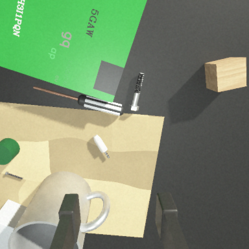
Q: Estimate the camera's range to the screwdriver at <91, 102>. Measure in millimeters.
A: ~260 mm
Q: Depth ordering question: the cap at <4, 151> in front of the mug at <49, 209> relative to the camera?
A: Nope
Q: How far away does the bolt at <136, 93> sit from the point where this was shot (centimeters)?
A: ~26.5 cm
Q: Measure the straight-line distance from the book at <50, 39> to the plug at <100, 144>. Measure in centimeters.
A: ~15.0 cm
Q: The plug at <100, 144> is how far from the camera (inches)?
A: ~11.2 in
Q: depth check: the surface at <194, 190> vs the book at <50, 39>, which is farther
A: The surface at <194, 190>
